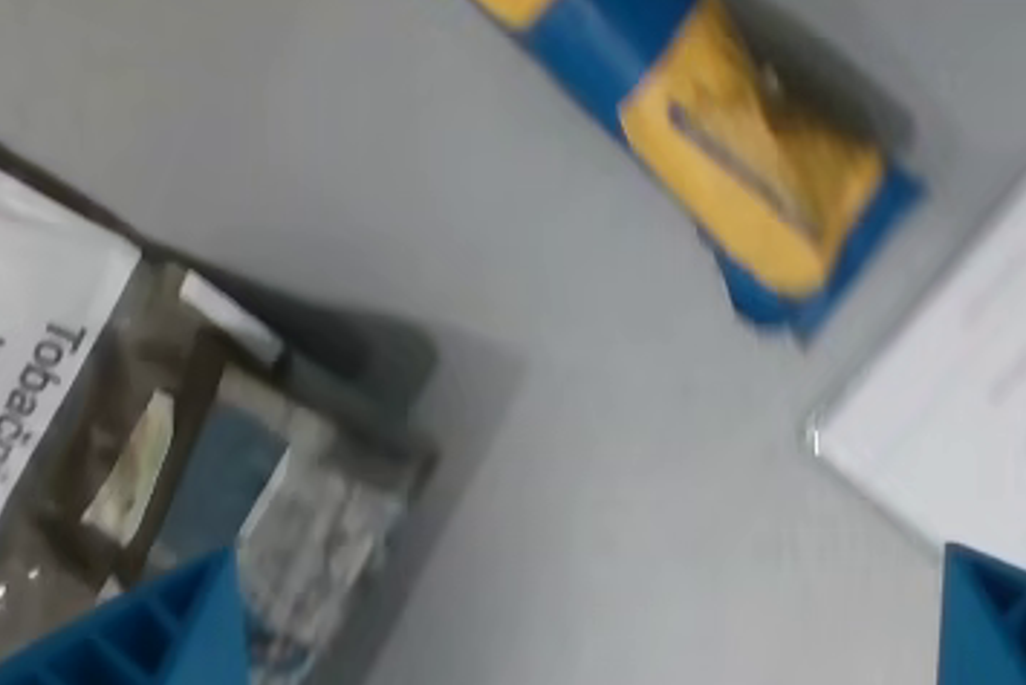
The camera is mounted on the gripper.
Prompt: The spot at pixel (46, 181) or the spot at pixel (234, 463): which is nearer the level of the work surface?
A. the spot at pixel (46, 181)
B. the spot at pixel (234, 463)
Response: A

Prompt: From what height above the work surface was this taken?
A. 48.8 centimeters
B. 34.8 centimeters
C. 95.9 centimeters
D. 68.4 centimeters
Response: B

